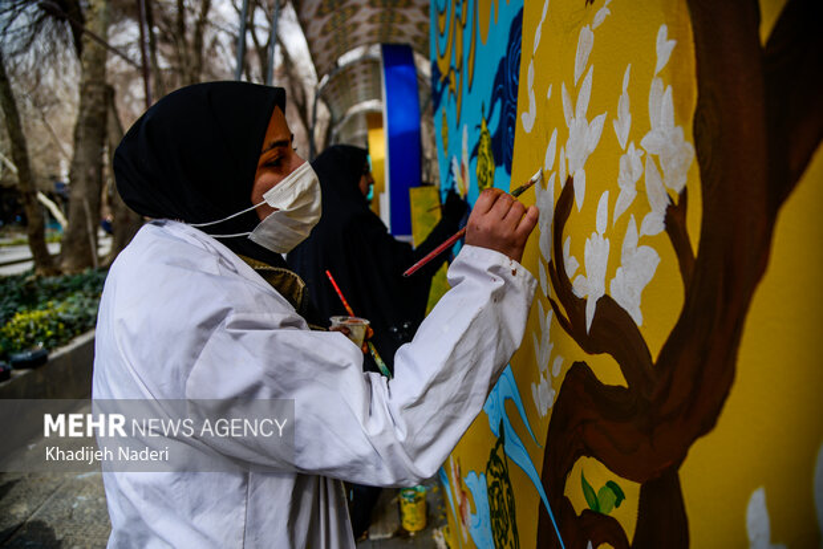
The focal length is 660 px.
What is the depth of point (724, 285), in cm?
79.0
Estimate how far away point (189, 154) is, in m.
1.374
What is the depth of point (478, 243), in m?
1.166
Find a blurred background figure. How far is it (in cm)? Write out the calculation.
Location: (367, 272)
Endpoints: (359, 147), (367, 535)
Apparent span = √((367 - 359)² + (535 - 147)²) = 388 px
Actual span ≈ 150.0 cm
Depth = focal length · actual span / apparent span = 660 · 150.0 / 388 = 255.2 cm
